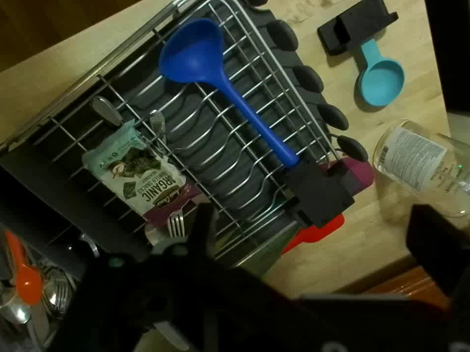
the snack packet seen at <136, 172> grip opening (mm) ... 79
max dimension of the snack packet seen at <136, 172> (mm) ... 133
